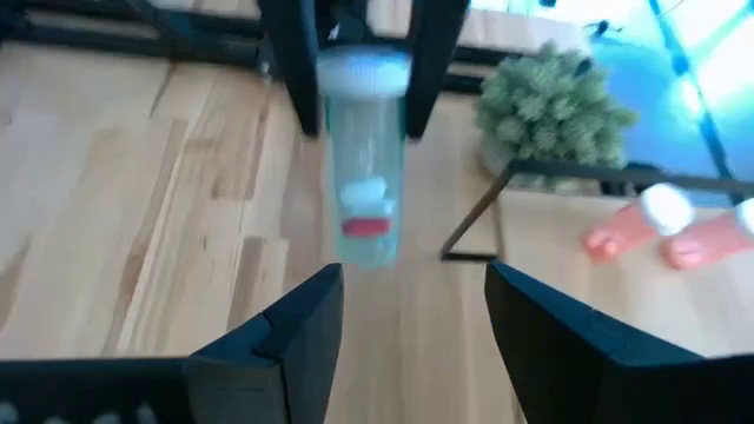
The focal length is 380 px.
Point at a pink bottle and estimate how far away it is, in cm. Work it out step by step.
Location: (657, 213)
Opposite edges: (585, 249), (687, 198)
Apparent size = √((687 - 585)² + (249 - 198)²) = 114 px
Real size ≈ 6.6 cm
Depth = focal length · real size / apparent size = 380 · 6.6 / 114 = 22.0 cm
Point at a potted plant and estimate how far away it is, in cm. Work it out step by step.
Location: (550, 118)
Opposite edges: (477, 110), (615, 102)
Apparent size = √((615 - 477)² + (110 - 102)²) = 138 px
Real size ≈ 12.6 cm
Depth = focal length · real size / apparent size = 380 · 12.6 / 138 = 34.7 cm
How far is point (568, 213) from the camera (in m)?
0.269
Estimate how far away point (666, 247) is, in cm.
26.3
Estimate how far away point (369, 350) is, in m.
0.355
